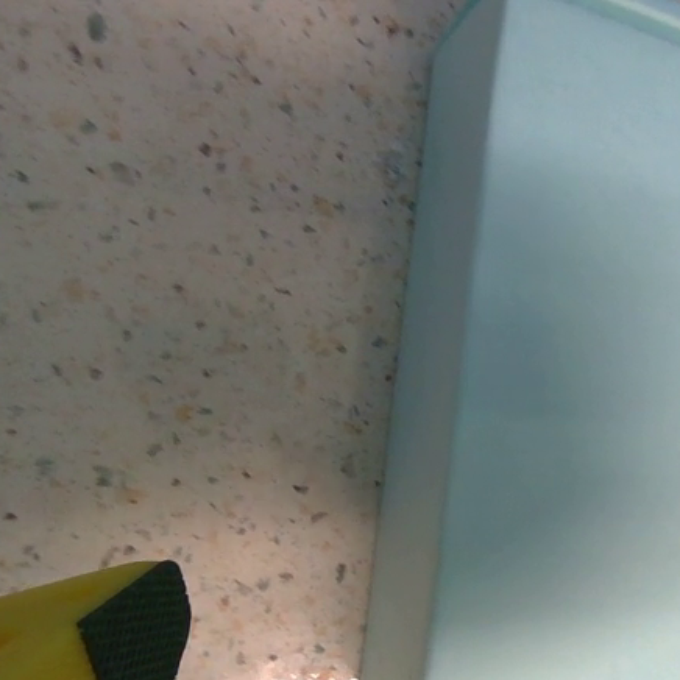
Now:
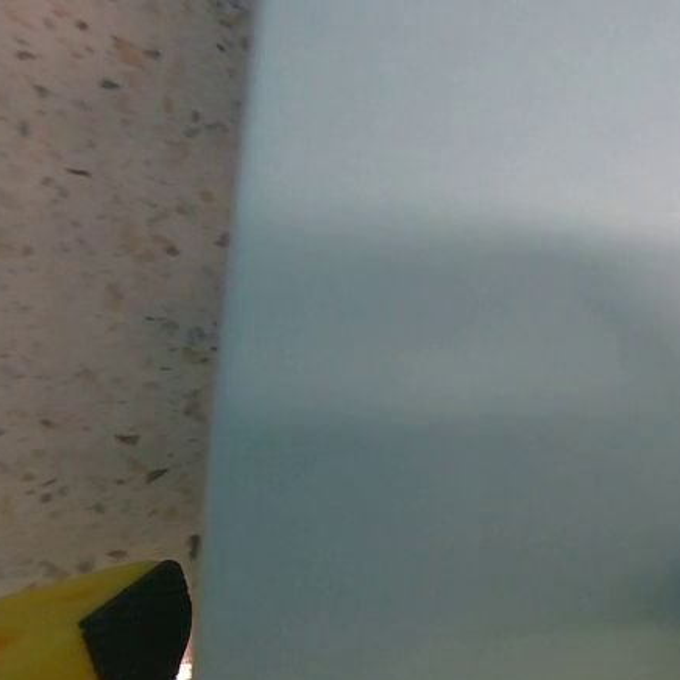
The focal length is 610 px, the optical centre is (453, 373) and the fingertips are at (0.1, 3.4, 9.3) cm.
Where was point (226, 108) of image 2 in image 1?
[386, 244]
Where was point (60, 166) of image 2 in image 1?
[270, 286]
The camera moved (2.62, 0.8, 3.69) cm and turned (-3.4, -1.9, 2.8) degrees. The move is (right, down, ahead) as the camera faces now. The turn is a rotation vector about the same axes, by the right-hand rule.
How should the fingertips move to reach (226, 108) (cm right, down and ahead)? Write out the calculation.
In image 1: (386, 244)
Lens distortion: small
Without the rotation = (386, 244) rotated by (3.4, 1.9, -2.8) degrees = (398, 209)
Shift in x = 398 − 226 = 172 px
Pixels from centre = 398 − 453 = -55 px
Depth = (focal length × move right − pixels from centre × move ahead) / shift = (610 × 2.62 − (-55) × 3.69) / 172 = (1598.2 − (-202.95)) / 172 = 1801.15 / 172 = 10.5 cm
Right of the camera = (x − centre x) × depth / focal length = (226 − 453) × 10.5 / 610 = -3.9 cm
Down from the camera = (y − centre y) × depth / focal length = (108 − 373) × 10.5 / 610 = -4.6 cm
Offset = (right, down, depth) − fingertips = (-3.9, -4.6, 10.5) − (0.1, 3.4, 9.3) = (-4.0, -8.0, 1.2) cm
Is that point where the fingertips would close? no
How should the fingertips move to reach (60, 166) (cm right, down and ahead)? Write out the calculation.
In image 1: (270, 286)
Lens distortion: small
Without the rotation = (270, 286) rotated by (3.4, 1.9, -2.8) degrees = (285, 258)
Shift in x = 285 − 60 = 225 px
Pixels from centre = 285 − 453 = -168 px
Depth = (focal length × move right − pixels from centre × move ahead) / shift = (610 × 2.62 − (-168) × 3.69) / 225 = (1598.2 − (-619.92)) / 225 = 2218.12 / 225 = 9.9 cm
Right of the camera ≈ -6.5 cm
Down from the camera ≈ -3.4 cm
Offset = (right, down, depth) − fingertips = (-6.5, -3.4, 9.9) − (0.1, 3.4, 9.3) = (-6.6, -6.8, 0.6) cm
Is that point where the fingertips would close? no
